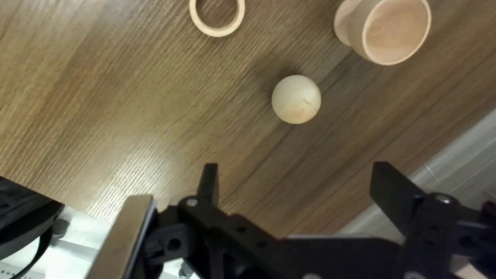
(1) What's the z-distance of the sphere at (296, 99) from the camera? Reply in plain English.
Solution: Along the camera's viewing axis, the sphere at (296, 99) is 22.8 cm out.
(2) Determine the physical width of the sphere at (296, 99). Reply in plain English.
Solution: The span of the sphere at (296, 99) from edge to edge is 4.0 cm.
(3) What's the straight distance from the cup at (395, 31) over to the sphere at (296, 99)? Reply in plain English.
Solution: Between the cup at (395, 31) and the sphere at (296, 99), the distance is 8.3 cm.
